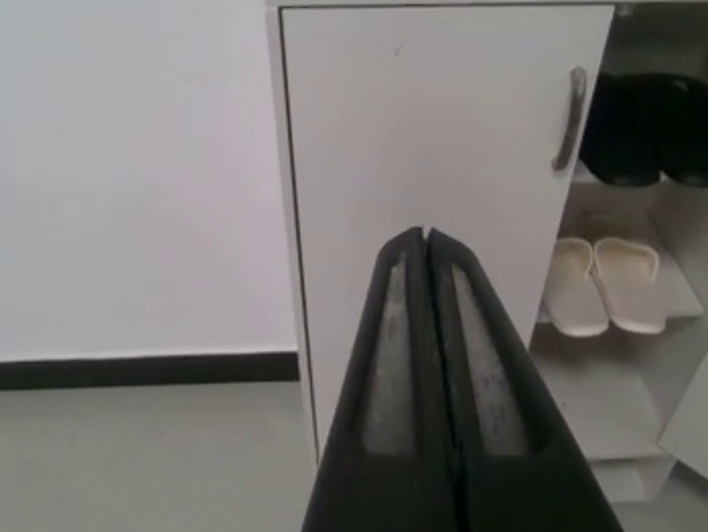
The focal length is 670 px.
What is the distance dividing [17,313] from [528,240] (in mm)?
809

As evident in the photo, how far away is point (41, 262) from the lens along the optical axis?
978 mm

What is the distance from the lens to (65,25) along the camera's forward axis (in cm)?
75.4

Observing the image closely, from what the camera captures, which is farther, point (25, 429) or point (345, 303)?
point (25, 429)

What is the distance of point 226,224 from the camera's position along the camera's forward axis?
37.07 inches

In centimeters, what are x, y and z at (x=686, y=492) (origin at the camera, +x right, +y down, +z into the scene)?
(52.4, 35.6, 102.2)

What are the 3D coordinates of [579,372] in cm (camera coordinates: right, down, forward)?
(34.5, 16.2, 100.5)

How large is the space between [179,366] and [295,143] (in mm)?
694

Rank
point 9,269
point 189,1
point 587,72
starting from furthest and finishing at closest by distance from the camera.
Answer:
point 9,269, point 189,1, point 587,72

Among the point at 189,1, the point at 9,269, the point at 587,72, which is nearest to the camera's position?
the point at 587,72

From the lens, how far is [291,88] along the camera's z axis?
499mm

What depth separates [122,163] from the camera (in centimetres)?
87.2

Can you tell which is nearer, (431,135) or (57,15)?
(431,135)

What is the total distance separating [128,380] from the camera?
1.138m

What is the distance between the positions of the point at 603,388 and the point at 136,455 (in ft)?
2.408

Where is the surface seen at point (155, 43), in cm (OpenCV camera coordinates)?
(-22.6, -25.3, 77.0)

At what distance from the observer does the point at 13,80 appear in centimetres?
79.3

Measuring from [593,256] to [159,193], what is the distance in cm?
57.7

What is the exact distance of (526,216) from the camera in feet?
1.988

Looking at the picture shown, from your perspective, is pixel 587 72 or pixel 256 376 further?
pixel 256 376

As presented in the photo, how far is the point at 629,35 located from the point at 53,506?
1037mm

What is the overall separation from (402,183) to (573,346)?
585 mm

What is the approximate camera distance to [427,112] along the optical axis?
0.524 m
